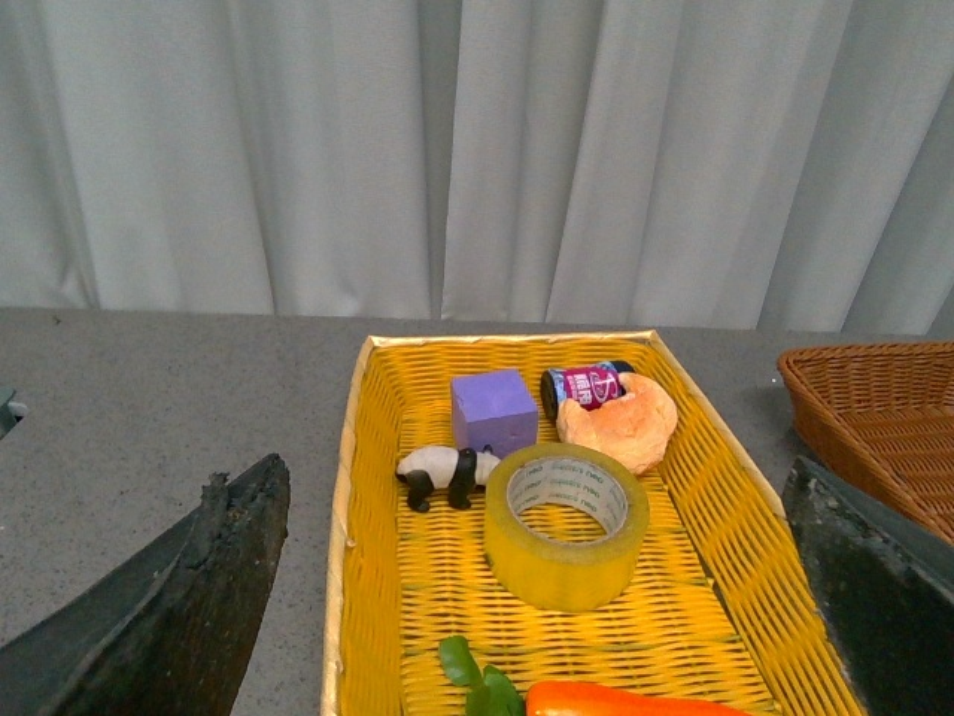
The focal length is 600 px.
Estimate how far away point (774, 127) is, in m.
0.601
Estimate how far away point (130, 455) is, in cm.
49.3
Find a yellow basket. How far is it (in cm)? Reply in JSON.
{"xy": [713, 622], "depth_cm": 37.9}
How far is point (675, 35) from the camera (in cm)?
54.9
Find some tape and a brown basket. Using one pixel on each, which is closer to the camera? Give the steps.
Tape: at (558, 575), depth ≈ 36.3 cm
Brown basket: at (872, 403), depth ≈ 58.3 cm
Comparison: 36.3 < 58.3
Closer to the camera: tape
